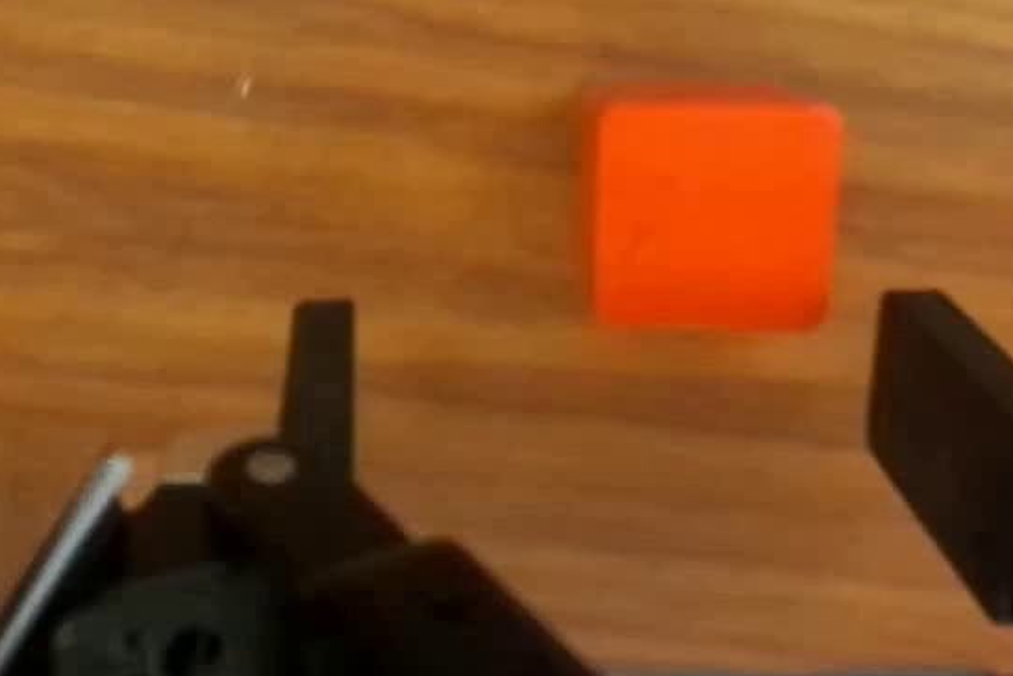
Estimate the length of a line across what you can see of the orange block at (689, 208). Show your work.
Real size ≈ 3.1 cm
Endpoints: (587, 208), (836, 208)
Size in pixels = 836 - 587 = 249 px
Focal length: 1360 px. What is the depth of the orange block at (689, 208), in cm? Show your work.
Distance = focal length * real size / size in pixels = 1360 * 3.1 / 249 = 16.9 cm
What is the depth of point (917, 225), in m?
0.199
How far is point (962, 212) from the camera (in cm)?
19.8
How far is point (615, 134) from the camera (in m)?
0.170
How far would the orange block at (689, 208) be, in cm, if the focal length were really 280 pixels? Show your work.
Distance = focal length * real size / size in pixels = 280 * 3.1 / 249 = 3.5 cm
